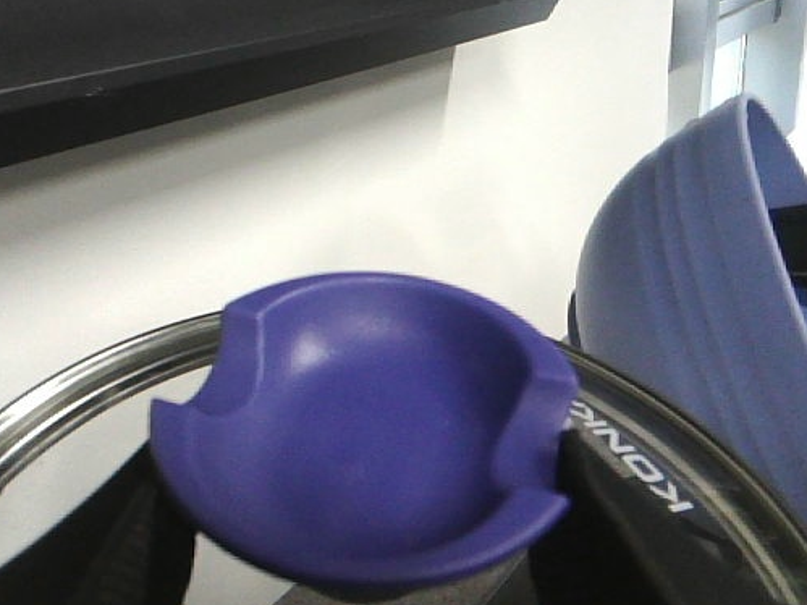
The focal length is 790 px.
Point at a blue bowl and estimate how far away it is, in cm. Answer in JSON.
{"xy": [364, 444], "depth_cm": 11.3}
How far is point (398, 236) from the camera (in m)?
0.49
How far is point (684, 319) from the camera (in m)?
0.21
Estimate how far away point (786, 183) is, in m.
0.31
